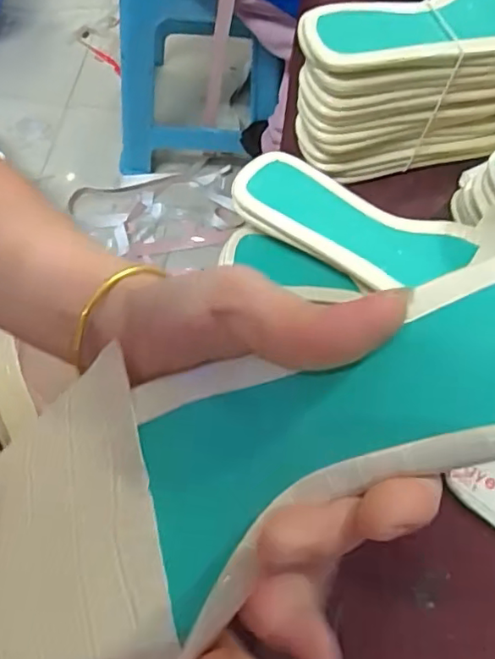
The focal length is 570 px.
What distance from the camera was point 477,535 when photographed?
36.5 centimetres

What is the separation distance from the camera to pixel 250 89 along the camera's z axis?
1392 millimetres

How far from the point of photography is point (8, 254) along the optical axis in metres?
0.247

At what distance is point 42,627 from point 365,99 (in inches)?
14.44

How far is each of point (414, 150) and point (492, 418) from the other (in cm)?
35.3

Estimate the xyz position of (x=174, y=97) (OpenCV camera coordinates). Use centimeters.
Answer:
(-19.1, -59.7, 144.7)

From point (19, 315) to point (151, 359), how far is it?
0.083m

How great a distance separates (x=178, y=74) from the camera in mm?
1430

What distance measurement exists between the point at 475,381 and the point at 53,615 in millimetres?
150

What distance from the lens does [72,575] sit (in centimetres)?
18.8

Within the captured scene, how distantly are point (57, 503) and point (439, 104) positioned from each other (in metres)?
0.384

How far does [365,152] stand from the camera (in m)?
0.447

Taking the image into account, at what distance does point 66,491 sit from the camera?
197 mm

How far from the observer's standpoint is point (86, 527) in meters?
0.192

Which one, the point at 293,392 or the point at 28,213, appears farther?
the point at 28,213

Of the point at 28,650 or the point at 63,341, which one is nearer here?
the point at 28,650

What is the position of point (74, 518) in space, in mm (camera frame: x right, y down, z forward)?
(-59, 64, 194)

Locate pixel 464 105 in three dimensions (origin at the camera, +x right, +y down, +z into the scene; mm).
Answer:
(161, -170, 437)

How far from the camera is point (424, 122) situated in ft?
1.446

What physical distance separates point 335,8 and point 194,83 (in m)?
1.145
